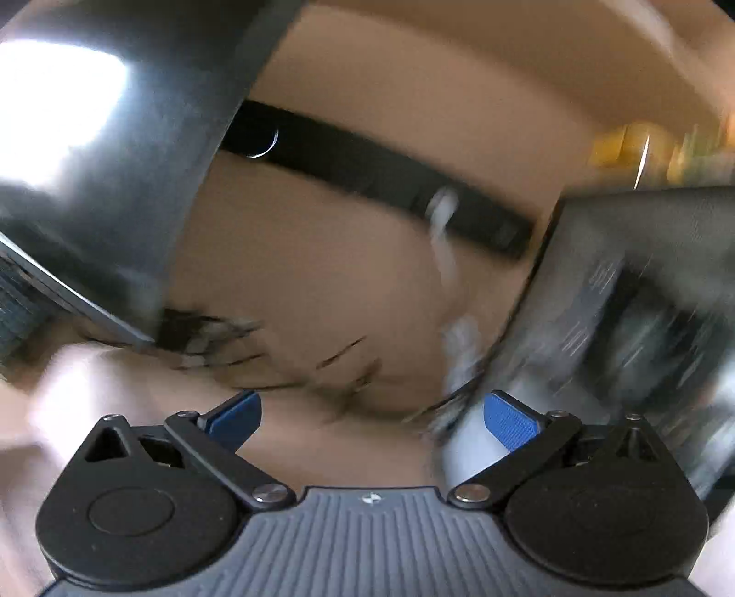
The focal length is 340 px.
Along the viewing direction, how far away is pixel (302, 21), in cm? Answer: 38.2 cm
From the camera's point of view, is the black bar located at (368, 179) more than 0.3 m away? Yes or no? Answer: yes
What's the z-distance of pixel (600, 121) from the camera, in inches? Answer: 15.0 in
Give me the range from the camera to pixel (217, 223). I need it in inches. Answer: 18.0 in
